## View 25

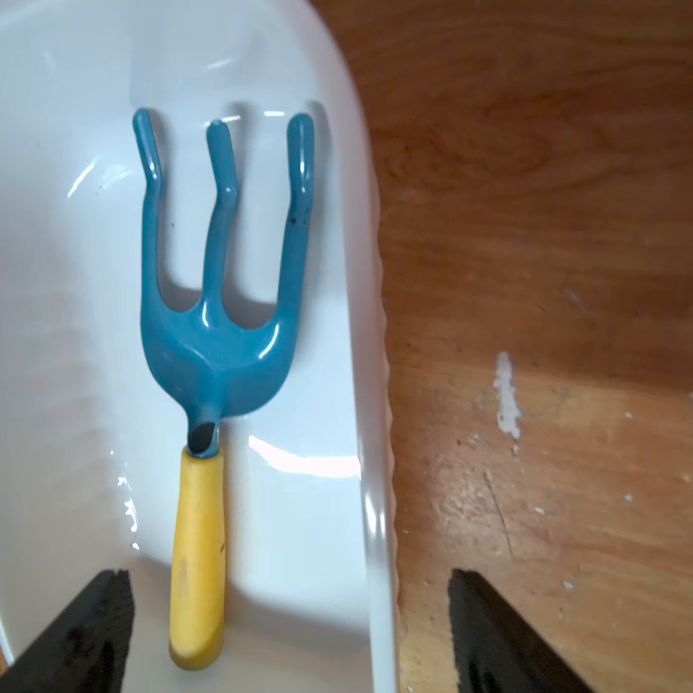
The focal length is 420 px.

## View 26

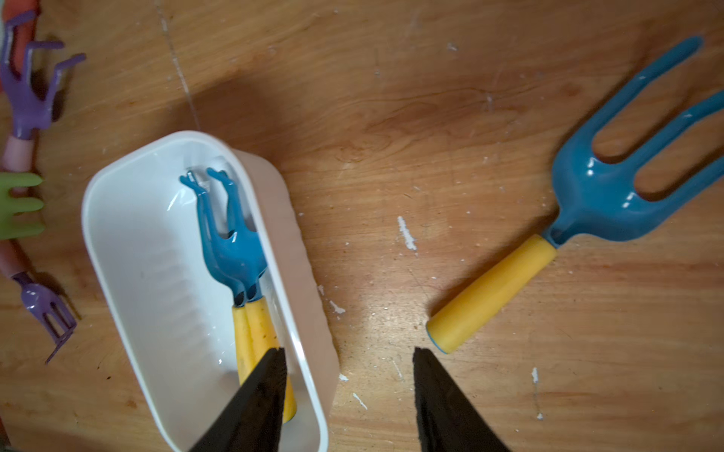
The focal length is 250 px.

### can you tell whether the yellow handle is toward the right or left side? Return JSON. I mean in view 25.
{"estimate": "left"}

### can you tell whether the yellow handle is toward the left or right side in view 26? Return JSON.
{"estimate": "right"}

